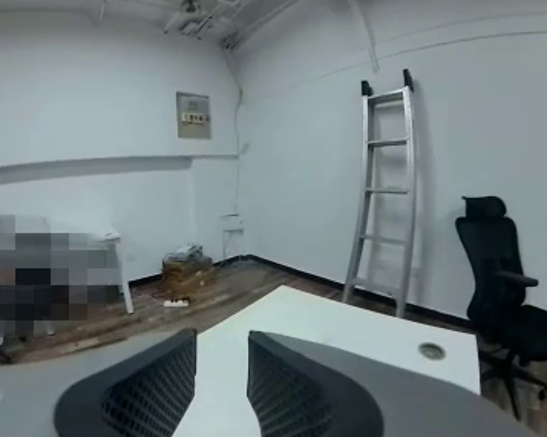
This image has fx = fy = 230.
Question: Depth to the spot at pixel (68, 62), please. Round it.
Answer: 1.3 meters.

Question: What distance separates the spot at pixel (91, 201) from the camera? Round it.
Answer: 1.7 meters.

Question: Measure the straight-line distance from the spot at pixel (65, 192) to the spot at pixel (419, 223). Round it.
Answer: 2.8 meters.

